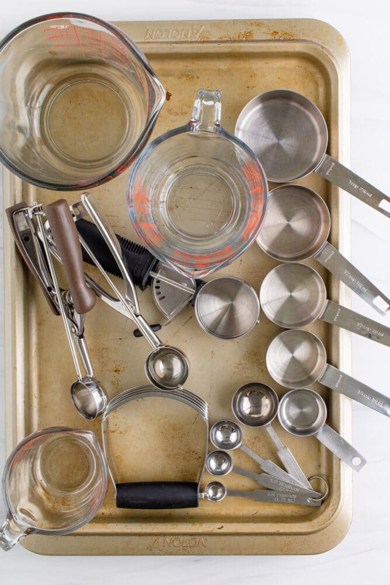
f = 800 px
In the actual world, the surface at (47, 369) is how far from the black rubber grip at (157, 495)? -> 5.7 in
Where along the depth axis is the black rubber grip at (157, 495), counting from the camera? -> 26.5 in
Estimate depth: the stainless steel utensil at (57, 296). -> 26.5 in
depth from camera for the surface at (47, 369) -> 27.4 in
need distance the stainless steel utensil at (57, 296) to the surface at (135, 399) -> 4.4 in
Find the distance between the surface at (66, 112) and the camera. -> 25.6 in
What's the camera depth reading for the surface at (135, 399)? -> 27.1 in
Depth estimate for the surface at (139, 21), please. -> 26.7 in
